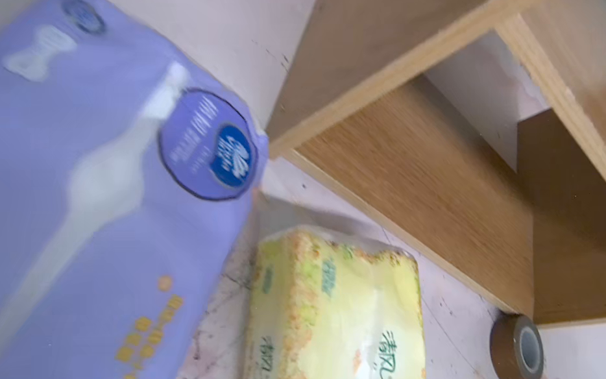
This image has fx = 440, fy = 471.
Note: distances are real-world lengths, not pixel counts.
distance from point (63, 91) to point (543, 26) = 183 millimetres
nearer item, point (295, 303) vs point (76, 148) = point (76, 148)
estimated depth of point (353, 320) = 229 millimetres
